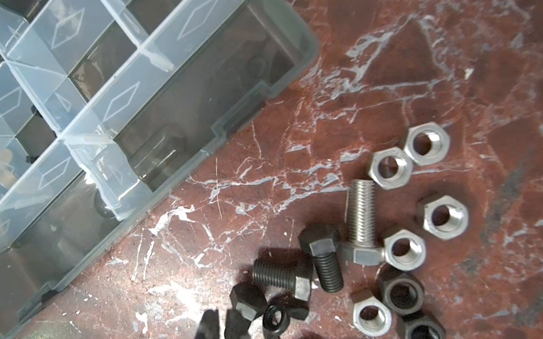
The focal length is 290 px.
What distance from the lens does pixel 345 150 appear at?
0.211m

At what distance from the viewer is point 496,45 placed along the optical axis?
202 millimetres

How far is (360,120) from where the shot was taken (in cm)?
20.9

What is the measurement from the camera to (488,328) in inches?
8.61

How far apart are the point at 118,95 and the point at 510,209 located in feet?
0.840

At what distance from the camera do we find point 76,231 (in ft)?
0.731

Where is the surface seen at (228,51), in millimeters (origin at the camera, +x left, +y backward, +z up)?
(32, -204, 81)

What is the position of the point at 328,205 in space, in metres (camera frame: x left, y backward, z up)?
(-0.038, -0.215, -0.023)

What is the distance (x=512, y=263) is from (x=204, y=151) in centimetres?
20.5

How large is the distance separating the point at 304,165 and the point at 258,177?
34mm

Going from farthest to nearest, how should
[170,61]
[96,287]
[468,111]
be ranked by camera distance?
[96,287] > [468,111] > [170,61]

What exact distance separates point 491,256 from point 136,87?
0.827ft

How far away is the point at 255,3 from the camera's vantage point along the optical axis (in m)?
0.194

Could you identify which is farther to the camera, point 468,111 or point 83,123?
point 468,111

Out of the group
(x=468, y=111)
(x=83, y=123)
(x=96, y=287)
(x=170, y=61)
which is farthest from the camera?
(x=96, y=287)

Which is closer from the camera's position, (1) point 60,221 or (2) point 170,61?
(2) point 170,61

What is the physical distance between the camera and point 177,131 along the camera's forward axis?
8.33 inches

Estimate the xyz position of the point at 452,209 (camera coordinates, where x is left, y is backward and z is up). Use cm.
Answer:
(-11.1, -20.6, -2.3)

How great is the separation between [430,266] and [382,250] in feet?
0.123

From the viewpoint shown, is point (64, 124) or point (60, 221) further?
point (60, 221)

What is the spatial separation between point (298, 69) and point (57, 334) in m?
0.293

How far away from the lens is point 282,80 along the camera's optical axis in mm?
162

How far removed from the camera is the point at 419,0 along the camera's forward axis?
20.0cm
